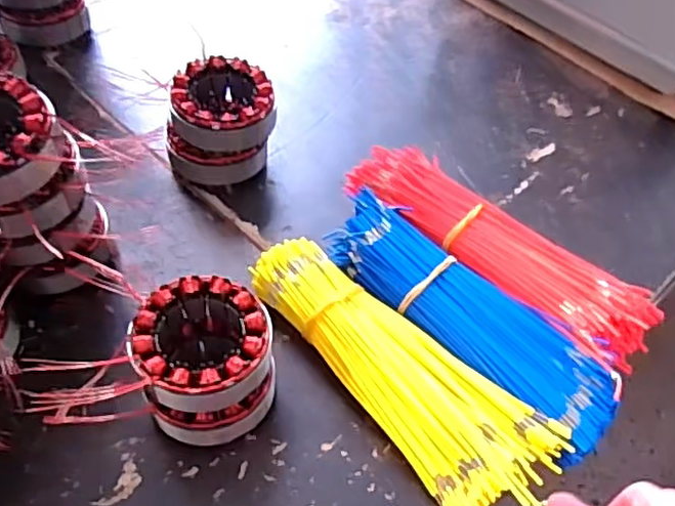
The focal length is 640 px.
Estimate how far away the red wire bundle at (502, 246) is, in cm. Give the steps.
Opposite edges: (367, 156), (646, 341)
Real size ≈ 27.3 cm
Apparent size = √((646 - 367)² + (341 - 156)²) = 335 px
Depth = focal length · real size / apparent size = 640 · 27.3 / 335 = 52.2 cm
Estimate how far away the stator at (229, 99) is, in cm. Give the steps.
Opposite edges: (170, 105), (276, 105)
Real size ≈ 8.9 cm
Apparent size = 276 - 170 = 106 px
Depth = focal length · real size / apparent size = 640 · 8.9 / 106 = 53.7 cm
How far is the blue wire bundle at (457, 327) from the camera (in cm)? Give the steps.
Opposite edges: (354, 201), (608, 430)
Real size ≈ 25.8 cm
Apparent size = √((608 - 354)² + (430 - 201)²) = 342 px
Depth = focal length · real size / apparent size = 640 · 25.8 / 342 = 48.3 cm
